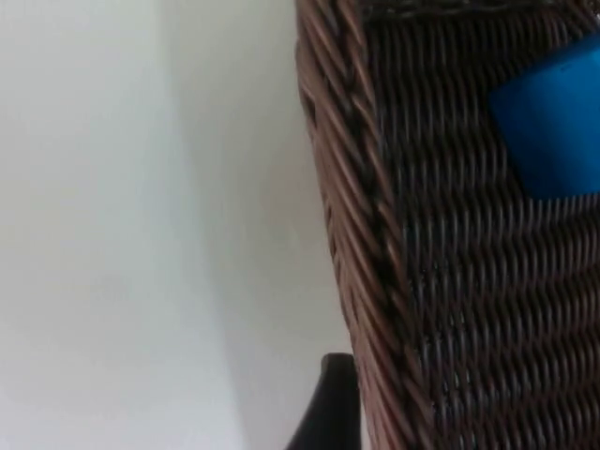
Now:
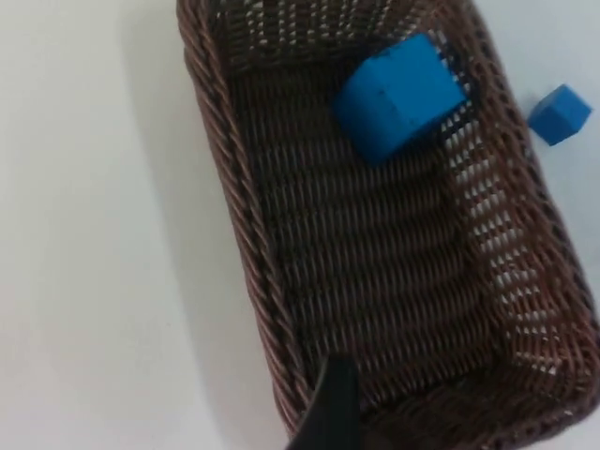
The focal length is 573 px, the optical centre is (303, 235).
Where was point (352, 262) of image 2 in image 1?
[492, 351]
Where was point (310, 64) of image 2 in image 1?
[460, 16]
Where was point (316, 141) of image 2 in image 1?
[458, 151]
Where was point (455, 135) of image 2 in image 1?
out of view
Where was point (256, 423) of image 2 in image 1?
out of view
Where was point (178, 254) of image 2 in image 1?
[240, 338]
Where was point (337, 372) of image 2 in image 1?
on the gripper
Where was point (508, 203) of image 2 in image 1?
out of view
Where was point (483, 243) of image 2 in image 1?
out of view
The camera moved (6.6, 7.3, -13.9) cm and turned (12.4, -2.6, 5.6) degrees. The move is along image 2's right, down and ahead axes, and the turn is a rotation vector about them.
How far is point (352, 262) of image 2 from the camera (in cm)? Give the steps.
In image 1: (492, 351)
Lens distortion: small
With the camera's turn undone = (492, 351) rotated by (-12.4, 2.6, -5.6) degrees = (553, 469)
Shift in y = 469 - 262 = 207 px
Pixels from centre = 469 - 235 = 234 px
Depth = (focal length · move down - pixels from centre · move ahead) / shift = (573 · 7.3 - 234 · (-13.9)) / 207 = (4182.9 - (-3252.6)) / 207 = 7435.5 / 207 = 35.9 cm
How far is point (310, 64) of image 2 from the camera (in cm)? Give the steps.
In image 1: (460, 16)
Lens distortion: small
With the camera's turn undone = (460, 16) rotated by (-12.4, 2.6, -5.6) degrees = (463, 133)
Shift in x = 463 - 310 = 153 px
Pixels from centre = 463 - 303 = 160 px
Depth = (focal length · move right - pixels from centre · move ahead) / shift = (573 · 6.6 - 160 · (-13.9)) / 153 = (3781.8 - (-2224)) / 153 = 6005.8 / 153 = 39.3 cm
